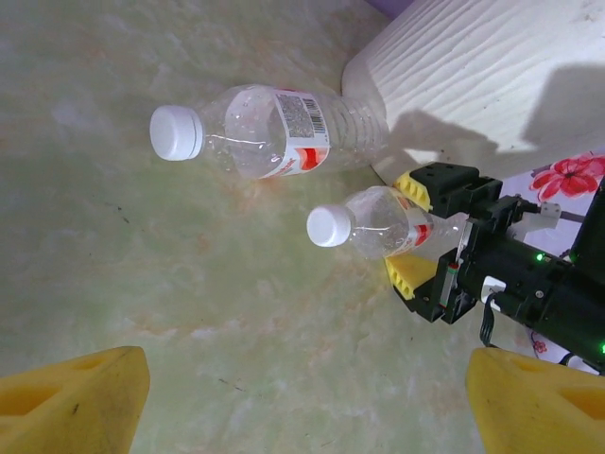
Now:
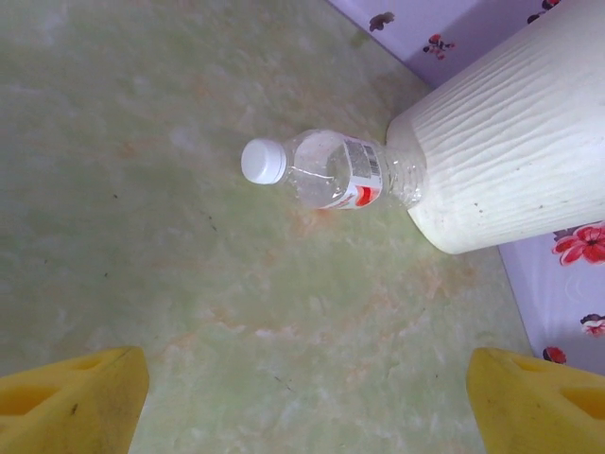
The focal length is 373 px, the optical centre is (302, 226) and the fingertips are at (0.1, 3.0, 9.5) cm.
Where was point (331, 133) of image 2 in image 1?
[259, 89]
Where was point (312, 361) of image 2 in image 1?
[265, 352]
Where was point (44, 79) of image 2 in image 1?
out of view
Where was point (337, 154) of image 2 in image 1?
[267, 114]
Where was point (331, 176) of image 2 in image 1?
[262, 141]
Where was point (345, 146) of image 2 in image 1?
[277, 102]
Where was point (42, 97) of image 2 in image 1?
out of view
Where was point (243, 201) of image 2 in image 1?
[163, 182]
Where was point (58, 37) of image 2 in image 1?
out of view
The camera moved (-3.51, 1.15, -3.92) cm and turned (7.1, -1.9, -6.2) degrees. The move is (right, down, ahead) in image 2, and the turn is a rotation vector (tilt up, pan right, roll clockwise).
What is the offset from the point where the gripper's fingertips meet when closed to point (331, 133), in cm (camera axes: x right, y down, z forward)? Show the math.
In image 1: (259, 89)
Lens distortion: small
Without the rotation = (259, 89) rotated by (-7.1, 1.9, 6.2) degrees = (285, 137)
Shift in x = 285 − 331 = -46 px
Pixels from centre = 285 − 302 = -17 px
Depth = (focal length × move right − pixels from centre × move ahead) / shift = (373 × (-3.51) − (-17) × (-3.92)) / (-46) = (-1309.23 − 66.64) / (-46) = -1375.87 / (-46) = 29.9 cm
Right of the camera = (x − centre x) × depth / focal length = (331 − 302) × 29.9 / 373 = 2.3 cm
Down from the camera = (y − centre y) × depth / focal length = (133 − 226) × 29.9 / 373 = -7.5 cm
From the fingertips = (right, down, depth) − fingertips = (2.3, -7.5, 29.9) − (0.1, 3.0, 9.5) = (2.2, -10.5, 20.4) cm
Would the fingertips close on that exact spot? no
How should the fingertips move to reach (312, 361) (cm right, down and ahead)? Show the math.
In image 1: (265, 352)
Lens distortion: small
Without the rotation = (265, 352) rotated by (-7.1, 1.9, 6.2) degrees = (259, 401)
Shift in x = 259 − 312 = -53 px
Pixels from centre = 259 − 302 = -43 px
Depth = (focal length × move right − pixels from centre × move ahead) / shift = (373 × (-3.51) − (-43) × (-3.92)) / (-53) = (-1309.23 − 168.56) / (-53) = -1477.79 / (-53) = 27.9 cm
Right of the camera = (x − centre x) × depth / focal length = (312 − 302) × 27.9 / 373 = 0.7 cm
Down from the camera = (y − centre y) × depth / focal length = (361 − 226) × 27.9 / 373 = 10.1 cm
From the fingertips = (right, down, depth) − fingertips = (0.7, 10.1, 27.9) − (0.1, 3.0, 9.5) = (0.6, 7.1, 18.4) cm
Would the fingertips close on that exact spot? no
